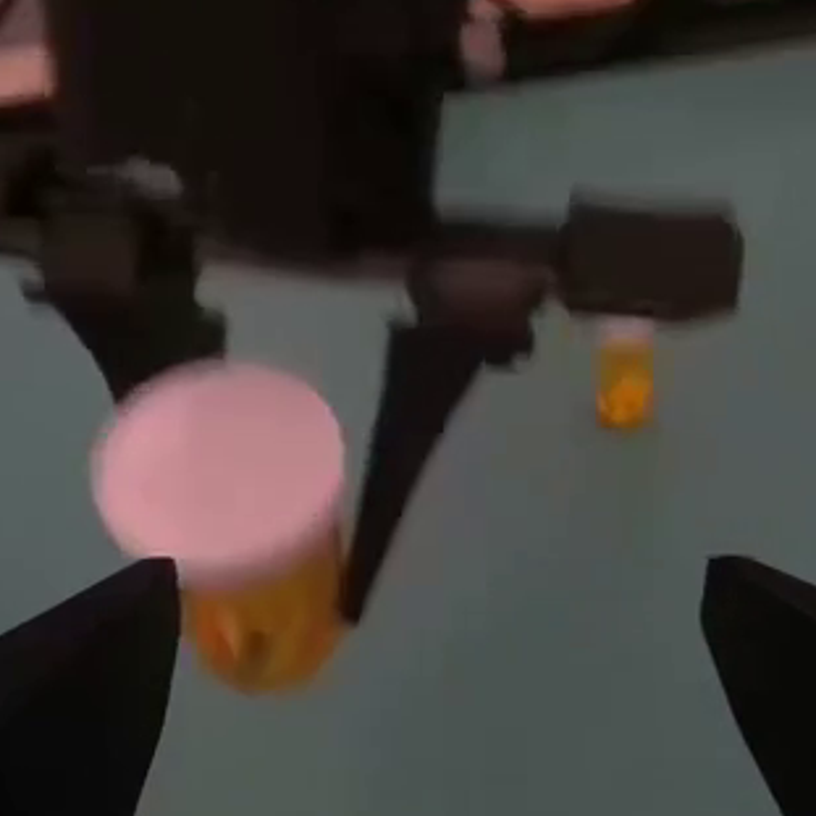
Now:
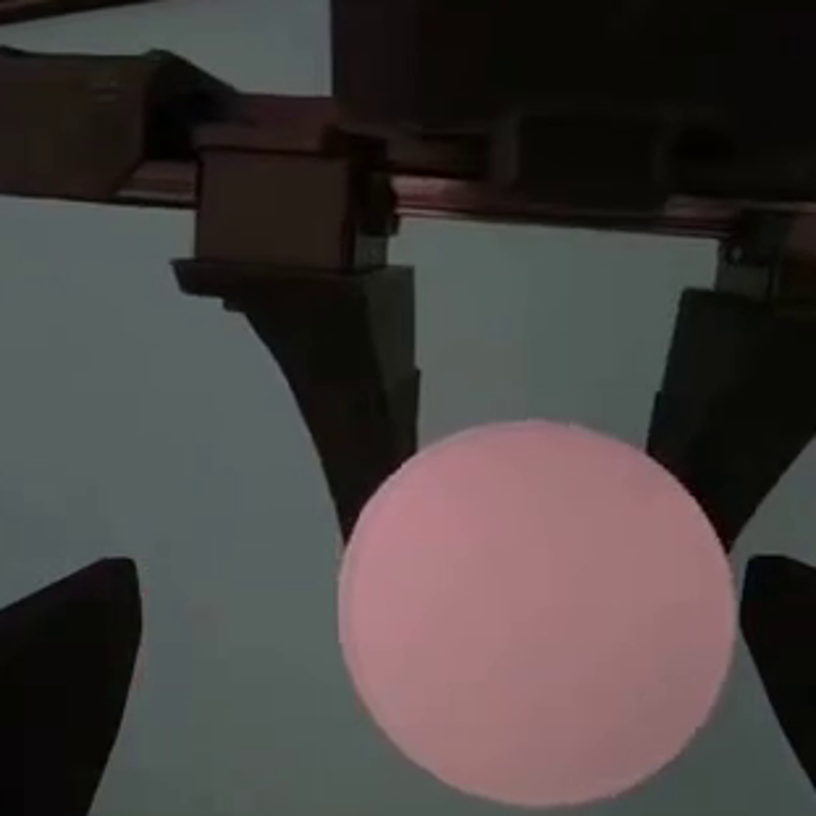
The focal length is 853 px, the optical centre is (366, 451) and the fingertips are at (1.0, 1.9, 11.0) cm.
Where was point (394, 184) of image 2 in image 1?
[194, 243]
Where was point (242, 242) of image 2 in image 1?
[71, 271]
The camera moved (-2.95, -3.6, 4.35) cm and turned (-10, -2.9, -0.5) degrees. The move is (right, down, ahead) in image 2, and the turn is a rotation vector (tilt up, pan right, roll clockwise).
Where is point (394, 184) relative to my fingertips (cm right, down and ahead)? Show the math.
Same point in image 1: (194, 243)
Lens distortion: small
Corrected for the turn = (194, 243) rotated by (10, 2.9, 0.5) degrees = (232, 78)
Parallax in x = 232 - 394 = -162 px
Pixels from centre = 232 - 366 = -134 px
Depth = (focal length * move right - pixels from centre * move ahead) / parallax = (853 * (-2.95) - (-134) * 4.35) / (-162) = (-2516.35 - (-582.9)) / (-162) = -1933.45 / (-162) = 11.9 cm
Right of the camera = (x - centre x) * depth / focal length = (394 - 366) * 11.9 / 853 = 0.4 cm
Down from the camera = (y - centre y) * depth / focal length = (184 - 451) * 11.9 / 853 = -3.7 cm
Offset = (right, down, depth) - fingertips = (0.4, -3.7, 11.9) - (1.0, 1.9, 11.0) = (-0.6, -5.6, 0.9) cm
If I closed now, would that point be between the fingertips? no
